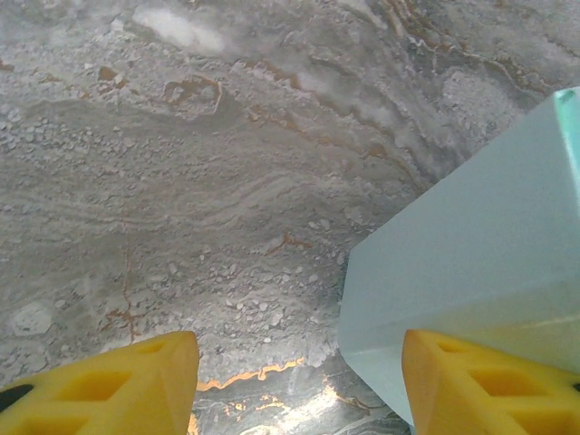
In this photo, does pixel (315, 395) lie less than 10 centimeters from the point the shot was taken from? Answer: No
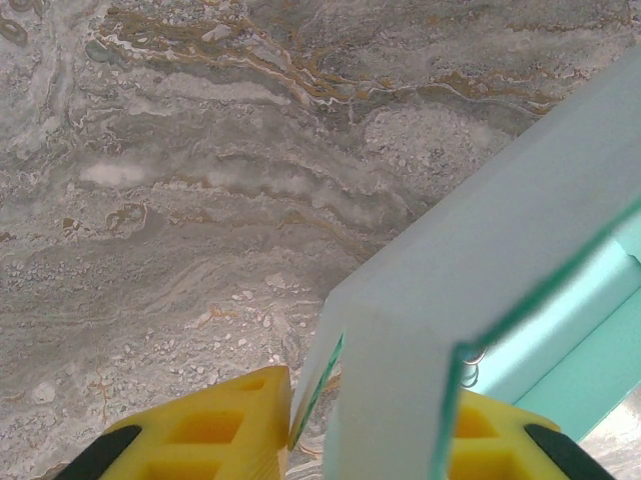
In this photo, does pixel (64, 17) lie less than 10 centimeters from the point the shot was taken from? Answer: No
